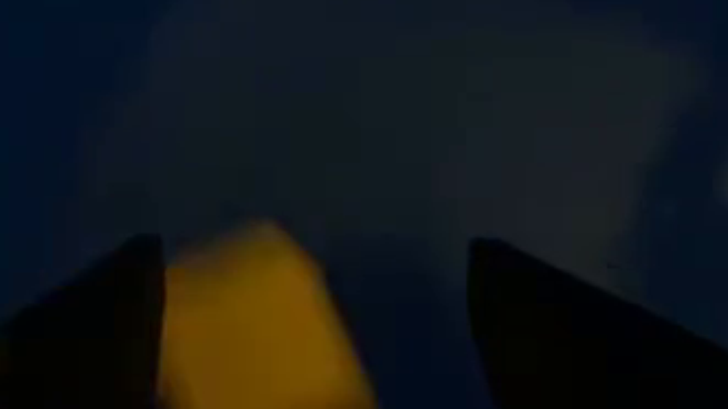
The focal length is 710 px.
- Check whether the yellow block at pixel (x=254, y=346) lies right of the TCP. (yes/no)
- No
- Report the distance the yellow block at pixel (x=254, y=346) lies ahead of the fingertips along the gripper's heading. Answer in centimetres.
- 0.6cm
